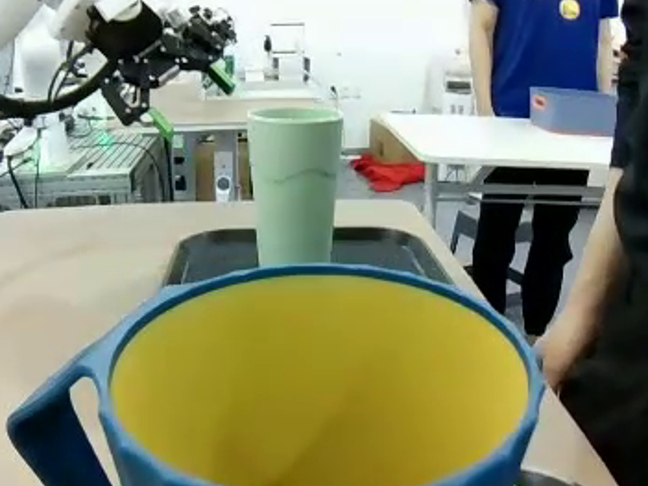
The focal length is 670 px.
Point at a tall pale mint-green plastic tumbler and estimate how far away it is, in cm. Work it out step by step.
Location: (296, 145)
Endpoints: (253, 187), (335, 187)
Span in pixels = 335 - 253 = 82 px
True span ≈ 7.2 cm
Depth = focal length × true span / span in pixels = 670 × 7.2 / 82 = 58.8 cm
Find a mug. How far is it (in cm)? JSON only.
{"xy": [320, 427], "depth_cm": 14.9}
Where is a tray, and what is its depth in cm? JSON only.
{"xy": [222, 252], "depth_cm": 71.2}
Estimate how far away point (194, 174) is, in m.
2.632
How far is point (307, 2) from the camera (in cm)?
407.6
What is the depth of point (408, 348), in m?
0.135
